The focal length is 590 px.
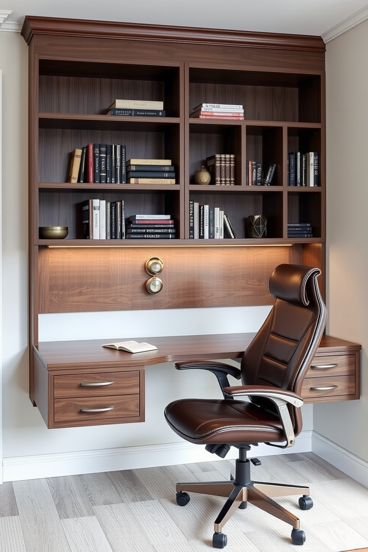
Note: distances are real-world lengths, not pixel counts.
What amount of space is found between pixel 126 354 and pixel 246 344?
2.43ft

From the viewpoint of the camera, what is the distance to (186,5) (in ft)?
9.93

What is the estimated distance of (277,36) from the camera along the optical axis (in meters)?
3.44

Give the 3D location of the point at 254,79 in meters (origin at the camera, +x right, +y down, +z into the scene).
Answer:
(0.43, -1.20, 3.58)

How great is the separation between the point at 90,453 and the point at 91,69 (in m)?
2.23

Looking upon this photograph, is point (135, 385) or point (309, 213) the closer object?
point (135, 385)

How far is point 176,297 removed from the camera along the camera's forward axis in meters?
3.63

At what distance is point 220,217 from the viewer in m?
3.49

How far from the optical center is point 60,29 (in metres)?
3.16

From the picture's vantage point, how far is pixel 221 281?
371 centimetres

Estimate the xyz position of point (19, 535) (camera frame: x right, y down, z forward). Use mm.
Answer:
(-761, 1199, 2721)

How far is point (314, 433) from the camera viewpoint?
152 inches

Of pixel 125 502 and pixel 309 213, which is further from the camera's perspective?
pixel 309 213

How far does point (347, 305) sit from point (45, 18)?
90.9 inches

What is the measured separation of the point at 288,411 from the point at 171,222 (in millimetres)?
1297

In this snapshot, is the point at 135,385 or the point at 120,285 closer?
the point at 135,385

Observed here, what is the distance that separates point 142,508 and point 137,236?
144 cm

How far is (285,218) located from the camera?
3.52 m

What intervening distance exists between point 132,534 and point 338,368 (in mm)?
1398

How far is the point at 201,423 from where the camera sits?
260 centimetres

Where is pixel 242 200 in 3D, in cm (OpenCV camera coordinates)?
(37, -48, 372)
